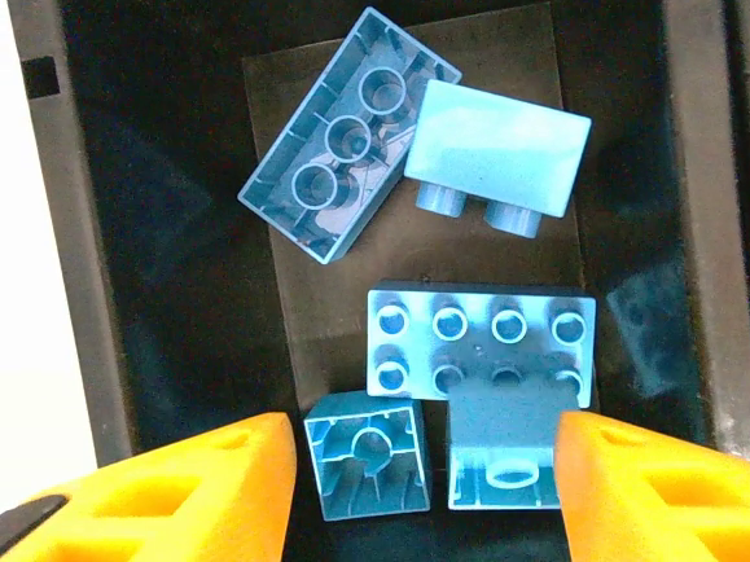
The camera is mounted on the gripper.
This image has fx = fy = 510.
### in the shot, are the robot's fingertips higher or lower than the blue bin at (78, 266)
lower

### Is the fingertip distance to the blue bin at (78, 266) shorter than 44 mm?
no

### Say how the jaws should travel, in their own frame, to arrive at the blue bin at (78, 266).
64 mm to the left, 29 mm up, 13 mm forward

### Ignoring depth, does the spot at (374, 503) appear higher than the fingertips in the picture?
no

